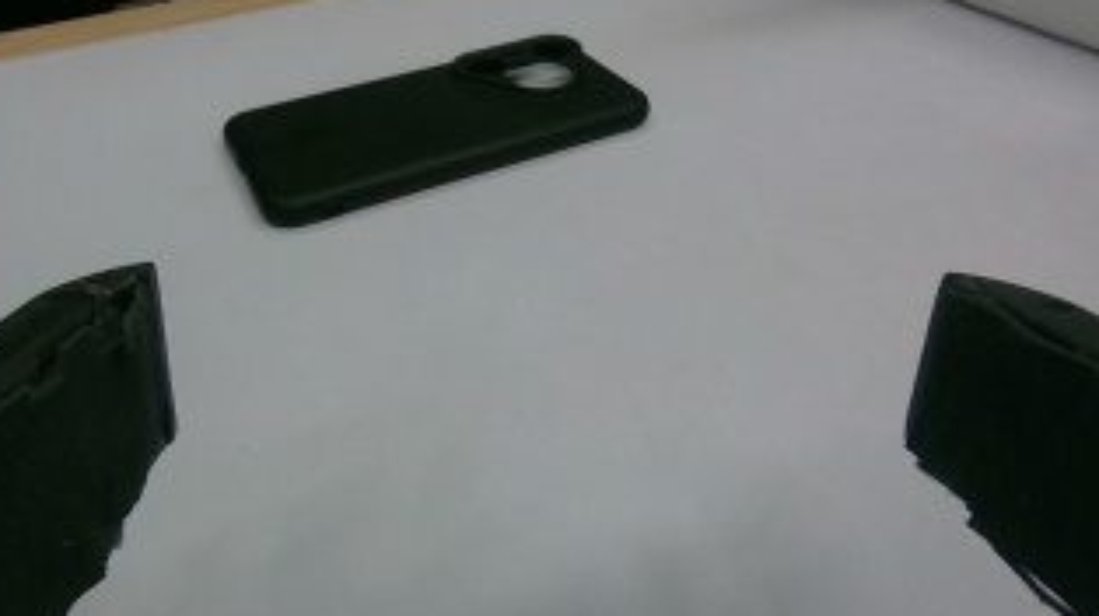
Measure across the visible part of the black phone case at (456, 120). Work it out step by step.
Actual span ≈ 16.2 cm
Edge pixels: (246, 175), (622, 77)
Span in pixels = √((622 - 246)² + (175 - 77)²) = 389 px
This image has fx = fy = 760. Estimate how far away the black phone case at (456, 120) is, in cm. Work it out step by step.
Depth = focal length · actual span / span in pixels = 760 · 16.2 / 389 = 31.7 cm
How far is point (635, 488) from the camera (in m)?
0.185
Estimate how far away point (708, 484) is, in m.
0.186
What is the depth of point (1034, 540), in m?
0.076
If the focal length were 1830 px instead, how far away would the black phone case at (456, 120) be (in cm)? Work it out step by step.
Depth = focal length · actual span / span in pixels = 1830 · 16.2 / 389 = 76.2 cm
